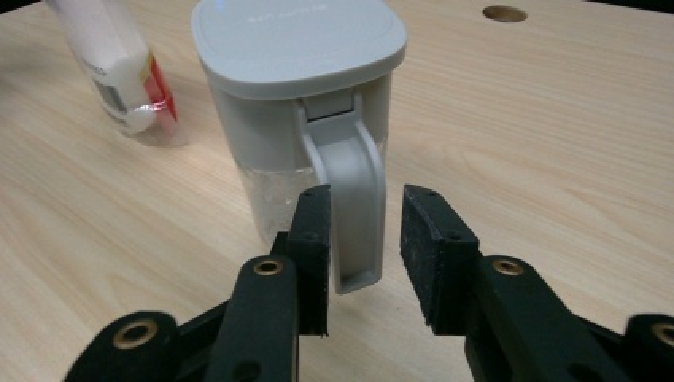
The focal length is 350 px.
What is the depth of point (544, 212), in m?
0.210
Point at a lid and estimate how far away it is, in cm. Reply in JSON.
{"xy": [296, 48], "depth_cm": 11.9}
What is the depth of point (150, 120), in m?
0.234
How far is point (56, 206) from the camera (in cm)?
22.4
